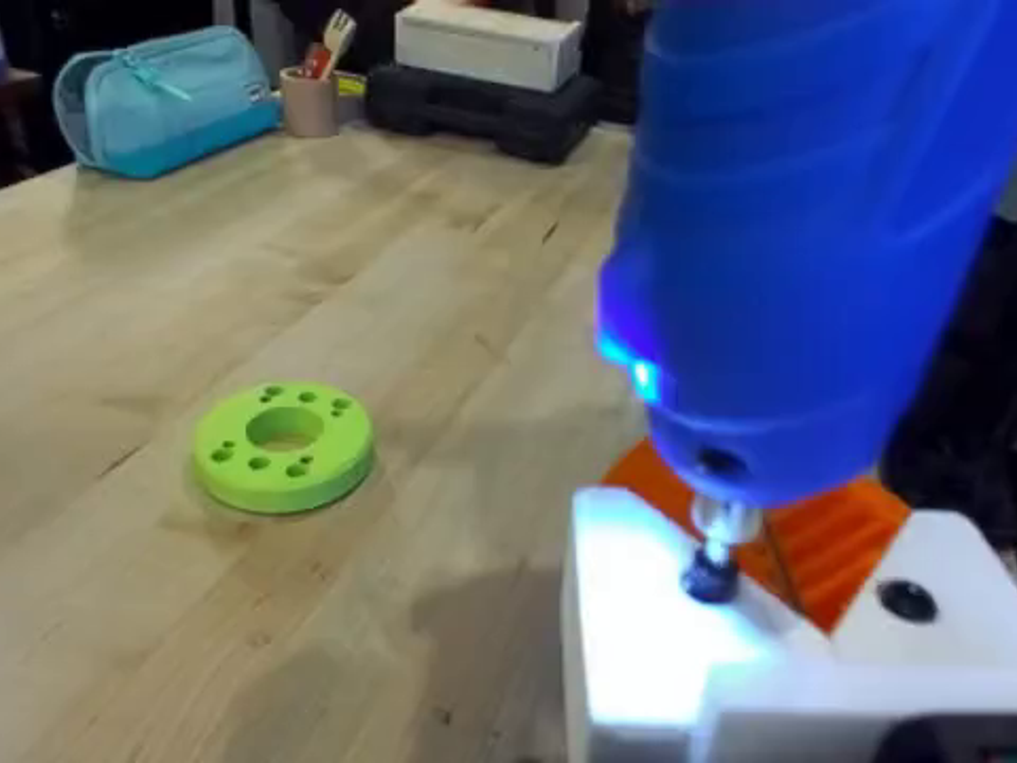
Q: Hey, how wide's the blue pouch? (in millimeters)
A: About 114 millimetres.
